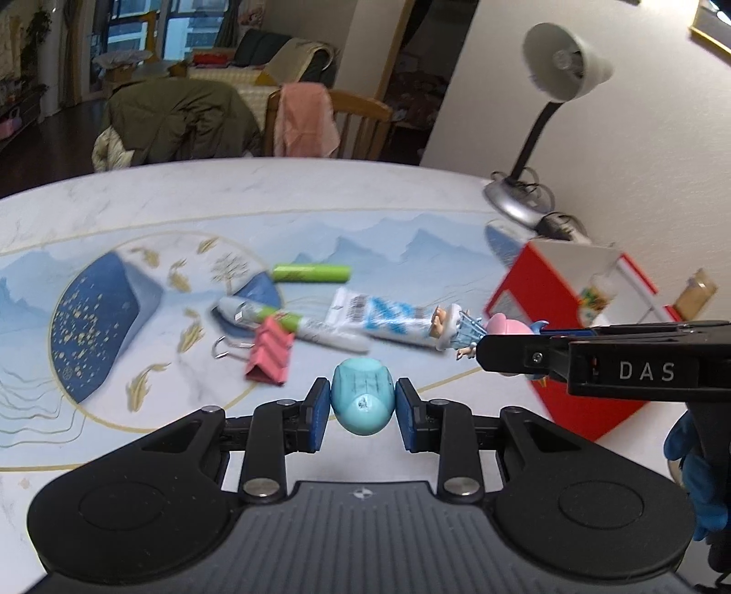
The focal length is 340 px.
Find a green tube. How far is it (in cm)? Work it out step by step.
Pixel: (283, 273)
Edges: (272, 272), (350, 274)
Span in pixels = √((350 - 272)² + (274 - 272)²) = 78 px
Physical span ≈ 8.4 cm
Distance = focal length · physical span / span in pixels = 340 · 8.4 / 78 = 36.6 cm
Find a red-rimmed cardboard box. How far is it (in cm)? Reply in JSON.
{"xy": [544, 283], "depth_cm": 31.5}
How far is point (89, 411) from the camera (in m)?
0.20
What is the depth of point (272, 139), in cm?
101.4
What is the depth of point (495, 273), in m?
0.48
